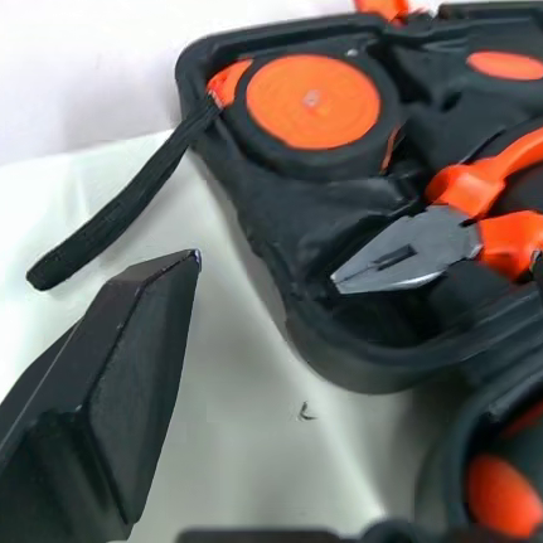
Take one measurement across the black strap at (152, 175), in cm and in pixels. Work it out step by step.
Actual size ≈ 7.3 cm
Edge pixels: (37, 289), (218, 111)
Size in the image = √((218 − 37)² + (289 − 111)²) = 254 px
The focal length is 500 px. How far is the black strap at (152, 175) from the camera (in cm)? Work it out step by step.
Depth = focal length × actual size / size in the image = 500 × 7.3 / 254 = 14.4 cm
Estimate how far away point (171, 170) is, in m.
0.15
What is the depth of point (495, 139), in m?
0.18
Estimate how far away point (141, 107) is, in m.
0.20
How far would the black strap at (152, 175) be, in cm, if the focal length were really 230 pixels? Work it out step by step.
Depth = focal length × actual size / size in the image = 230 × 7.3 / 254 = 6.6 cm
